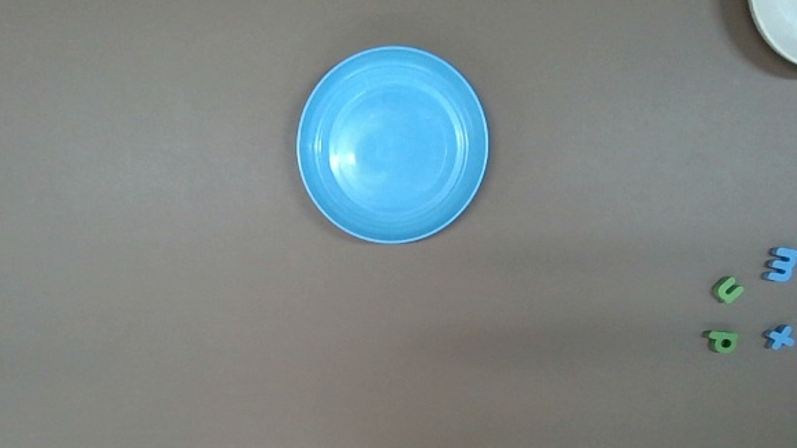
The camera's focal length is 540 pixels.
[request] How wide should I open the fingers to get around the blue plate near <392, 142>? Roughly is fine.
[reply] 20cm.
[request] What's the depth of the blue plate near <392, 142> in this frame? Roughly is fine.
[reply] 58cm.
